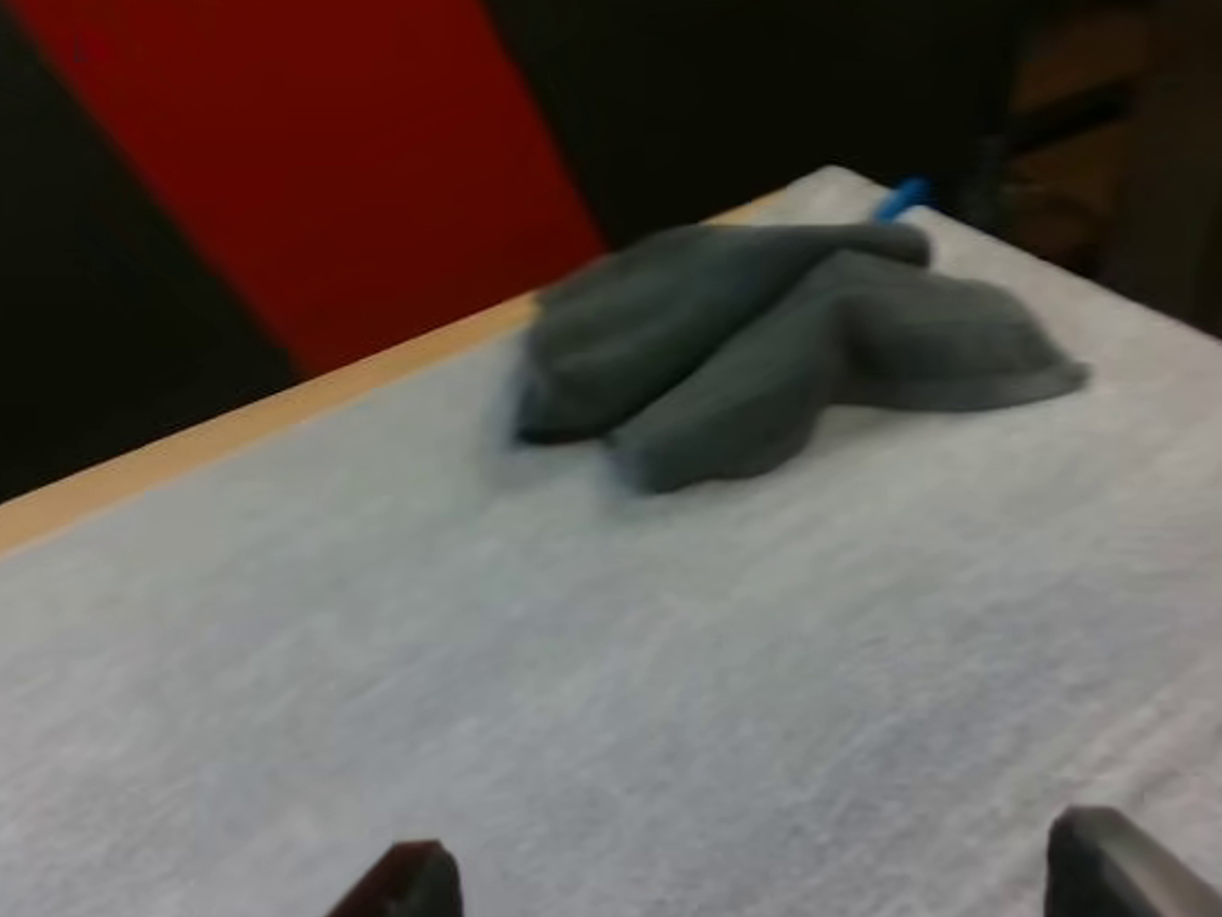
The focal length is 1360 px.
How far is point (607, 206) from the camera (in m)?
1.21
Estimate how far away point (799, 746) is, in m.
0.49
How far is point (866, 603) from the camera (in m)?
0.54
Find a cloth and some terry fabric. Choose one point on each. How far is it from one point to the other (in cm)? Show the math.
Cloth: at (701, 344), depth ≈ 66.3 cm
Terry fabric: at (757, 735), depth ≈ 49.4 cm
Difference across the image ≈ 16.0 cm
Depth difference = 66.3 − 49.4 = 16.9 cm
Total distance = √(difference across the image² + depth difference²) = √(16.0² + 16.9²) = 23.3 cm
